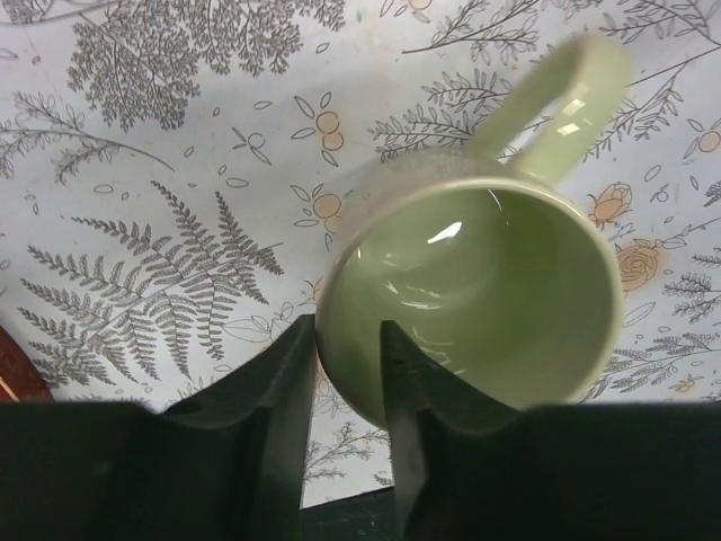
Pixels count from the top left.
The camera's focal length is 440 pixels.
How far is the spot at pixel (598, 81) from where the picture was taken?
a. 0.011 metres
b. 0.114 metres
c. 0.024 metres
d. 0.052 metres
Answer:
b. 0.114 metres
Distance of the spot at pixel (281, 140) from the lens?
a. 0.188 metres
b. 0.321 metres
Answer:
a. 0.188 metres
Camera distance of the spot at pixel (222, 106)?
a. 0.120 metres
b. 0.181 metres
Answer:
b. 0.181 metres
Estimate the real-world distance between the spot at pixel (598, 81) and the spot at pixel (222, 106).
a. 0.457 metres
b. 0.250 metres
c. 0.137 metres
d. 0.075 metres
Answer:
c. 0.137 metres
